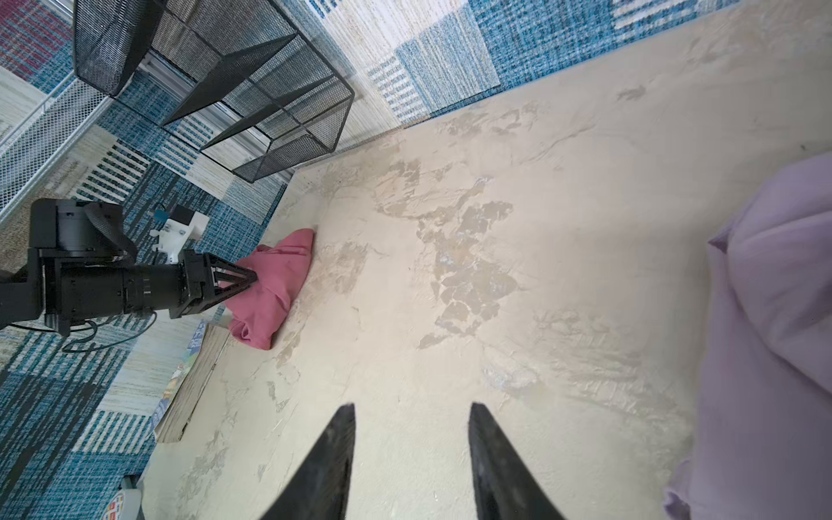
After going 47 centimeters forward, am I still short of the red cloth at (261, 306)? Return a boolean.
false
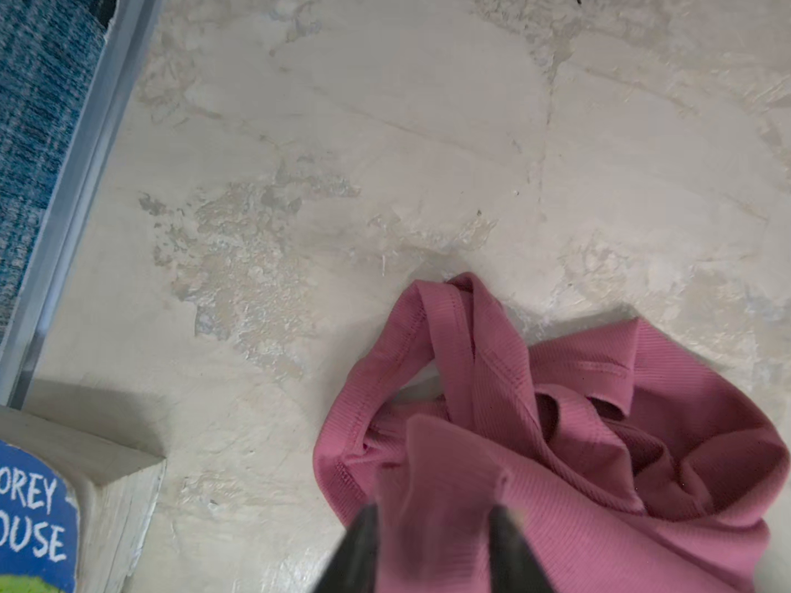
After going 10 centimeters forward, am I still short of the book at (37, 496)? Return a boolean.
false
